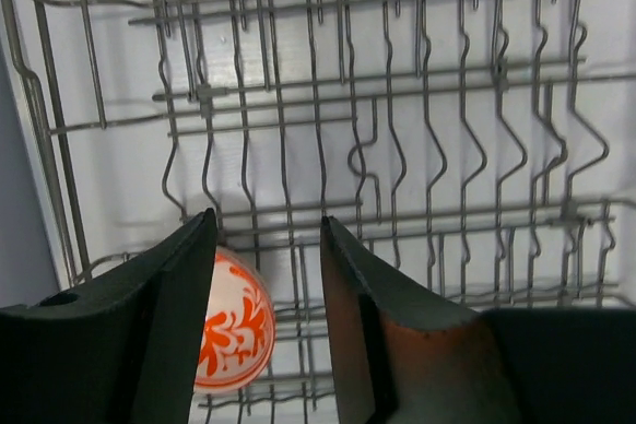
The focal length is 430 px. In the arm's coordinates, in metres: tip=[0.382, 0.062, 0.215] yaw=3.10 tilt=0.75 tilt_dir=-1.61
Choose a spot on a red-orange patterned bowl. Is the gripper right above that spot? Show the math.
Red-orange patterned bowl: pixel (238, 337)
Spot straight below the gripper: (279, 163)
Offset right in the image ≈ -0.031 m
Offset up in the image ≈ -0.136 m
Image right, in the arm's axes = (cos(yaw), sin(yaw)) = (cos(3.10), sin(3.10)) = (-0.999, 0.042)
Image up, in the arm's axes = (-sin(yaw), cos(yaw)) = (-0.042, -0.999)
Move = offset right · image right + offset up · image up = -0.031 · (-0.999, 0.042) + (-0.136) · (-0.042, -0.999) = (0.037, 0.135) m
New position = tip + move = (0.382, 0.062) + (0.037, 0.135) = (0.419, 0.197) m
Distance to move = √(0.037² + 0.135²) = 0.140 m
Lined up (within 0.02 m)? 0.140 ≥ 0.02, so no
